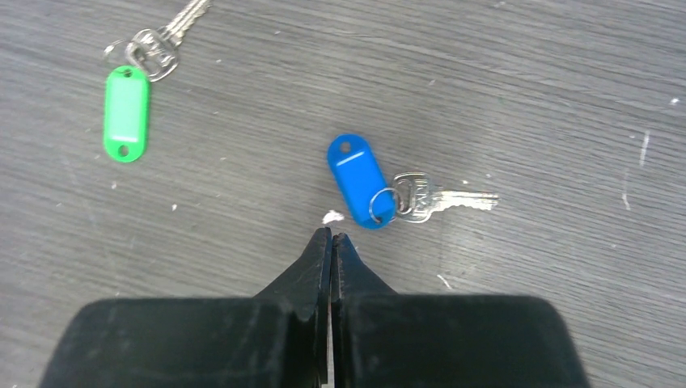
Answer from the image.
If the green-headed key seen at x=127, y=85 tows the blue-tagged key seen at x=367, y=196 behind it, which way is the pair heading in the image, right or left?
left

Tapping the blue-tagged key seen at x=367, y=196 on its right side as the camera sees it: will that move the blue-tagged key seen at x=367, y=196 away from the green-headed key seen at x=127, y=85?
no

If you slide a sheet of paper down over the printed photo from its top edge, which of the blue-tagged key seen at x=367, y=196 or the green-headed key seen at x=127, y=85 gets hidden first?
the green-headed key

